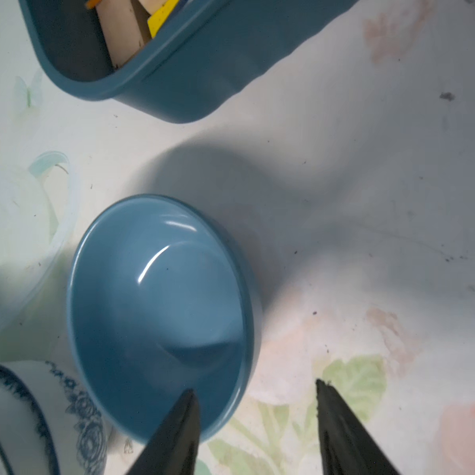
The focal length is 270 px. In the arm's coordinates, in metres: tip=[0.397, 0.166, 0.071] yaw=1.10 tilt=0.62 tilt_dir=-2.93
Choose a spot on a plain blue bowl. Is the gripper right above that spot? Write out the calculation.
Plain blue bowl: at (155, 313)
Going straight down, the gripper lands at: (294, 342)
Gap right in the picture ~ -0.092 m
Gap up in the picture ~ 0.007 m
Picture right, in the arm's axes = (cos(yaw), sin(yaw)) = (cos(1.10), sin(1.10)) = (0.454, 0.891)
Picture up, in the arm's axes = (-sin(yaw), cos(yaw)) = (-0.891, 0.454)
Move = gap right * picture right + gap up * picture up = -0.092 * (0.454, 0.891) + 0.007 * (-0.891, 0.454) = (-0.048, -0.079) m
New position = tip + move = (0.397, 0.166) + (-0.048, -0.079) = (0.349, 0.087) m
Distance to move = sqrt((-0.048)**2 + (-0.079)**2) = 0.092 m
Lined up (within 0.02 m)? 0.092 >= 0.02, so no
